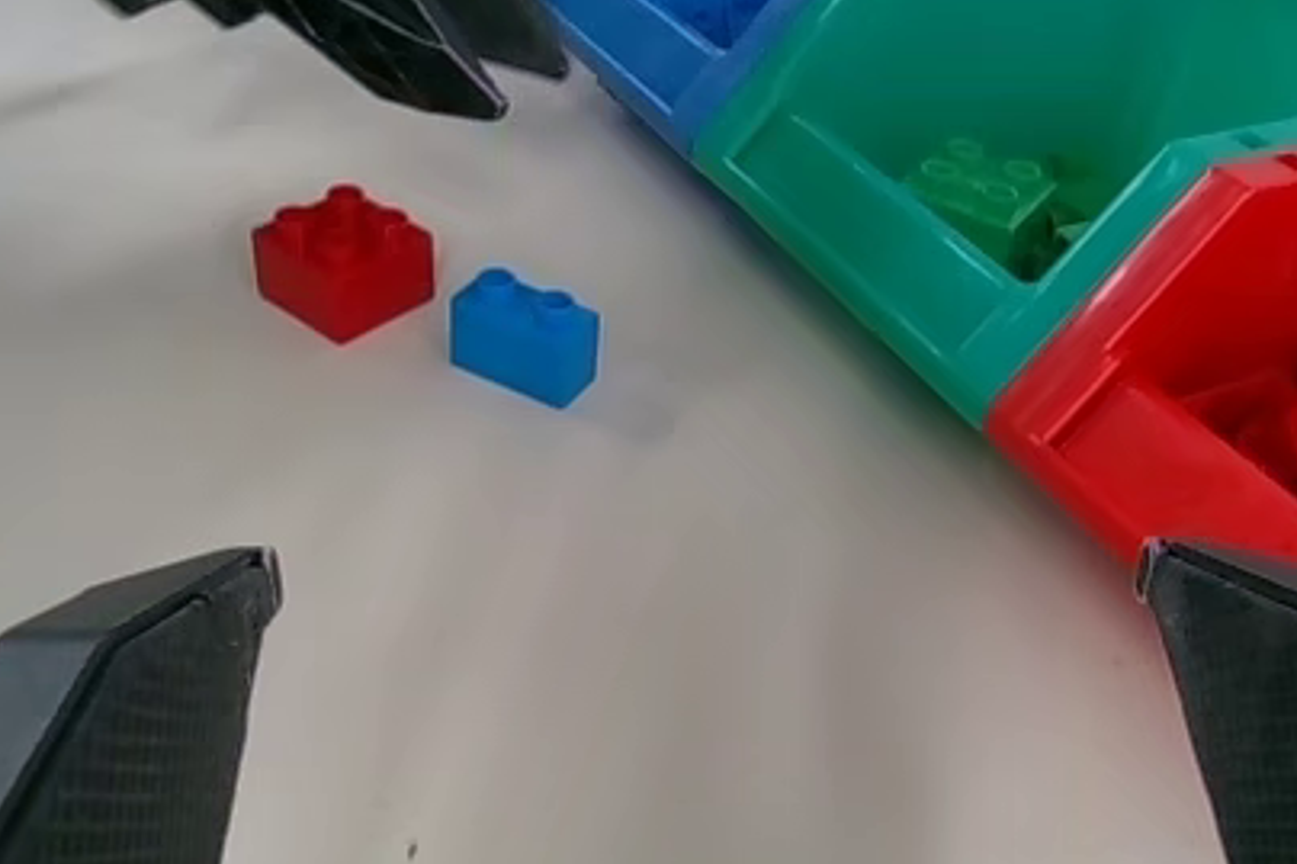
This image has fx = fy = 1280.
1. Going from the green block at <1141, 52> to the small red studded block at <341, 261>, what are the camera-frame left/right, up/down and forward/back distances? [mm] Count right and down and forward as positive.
-221, 77, -84
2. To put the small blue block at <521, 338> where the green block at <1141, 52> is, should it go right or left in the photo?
right
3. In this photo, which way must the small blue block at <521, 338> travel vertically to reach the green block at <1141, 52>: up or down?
up
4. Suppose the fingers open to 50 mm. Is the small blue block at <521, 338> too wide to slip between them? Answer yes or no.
No
